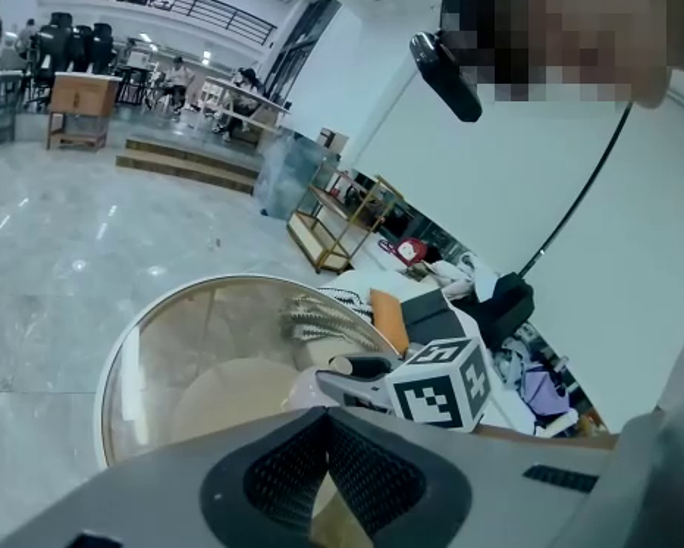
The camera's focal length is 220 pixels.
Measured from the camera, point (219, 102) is two hundred forty-three centimetres away.
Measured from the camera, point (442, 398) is sixteen centimetres away.
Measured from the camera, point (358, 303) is one hundred twelve centimetres away.
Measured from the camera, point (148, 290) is seventy-four centimetres away.
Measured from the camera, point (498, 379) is ninety-seven centimetres away.
